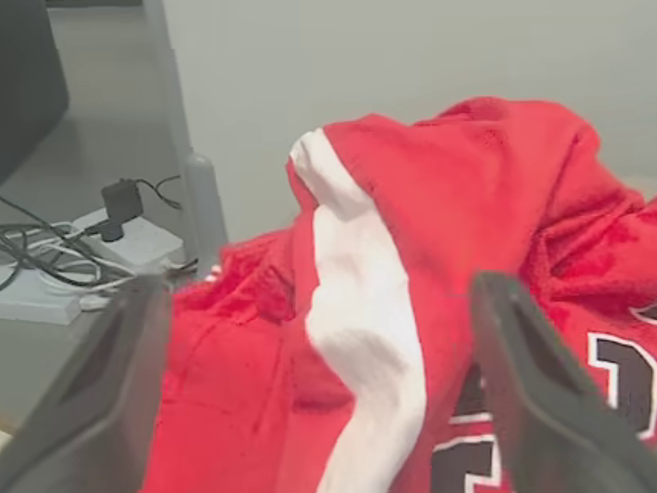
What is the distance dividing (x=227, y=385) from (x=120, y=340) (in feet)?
0.682

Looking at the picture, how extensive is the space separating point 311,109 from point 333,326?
59.5 centimetres

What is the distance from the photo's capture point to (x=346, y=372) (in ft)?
0.792

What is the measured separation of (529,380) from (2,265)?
4.129 feet

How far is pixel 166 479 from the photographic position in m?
0.275

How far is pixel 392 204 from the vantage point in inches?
11.24

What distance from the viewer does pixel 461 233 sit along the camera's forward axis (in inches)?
10.14

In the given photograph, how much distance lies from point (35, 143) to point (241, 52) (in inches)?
43.36

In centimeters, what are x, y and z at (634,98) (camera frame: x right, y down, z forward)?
(28.1, -13.7, 69.2)

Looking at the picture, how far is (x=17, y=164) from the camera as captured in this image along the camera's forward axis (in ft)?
5.366

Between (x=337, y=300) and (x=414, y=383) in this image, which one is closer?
(x=414, y=383)

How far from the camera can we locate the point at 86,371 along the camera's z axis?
8.5cm

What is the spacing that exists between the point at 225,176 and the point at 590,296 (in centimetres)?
67.1

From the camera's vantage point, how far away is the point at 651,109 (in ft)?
2.264

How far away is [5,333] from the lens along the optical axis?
1.076 m

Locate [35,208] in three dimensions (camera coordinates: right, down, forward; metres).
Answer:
(-0.560, -0.072, 1.442)

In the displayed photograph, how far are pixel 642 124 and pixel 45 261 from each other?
0.899 metres

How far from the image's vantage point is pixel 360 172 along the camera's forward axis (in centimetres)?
31.9

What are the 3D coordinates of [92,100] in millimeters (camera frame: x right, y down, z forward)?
(-625, -387, 1993)
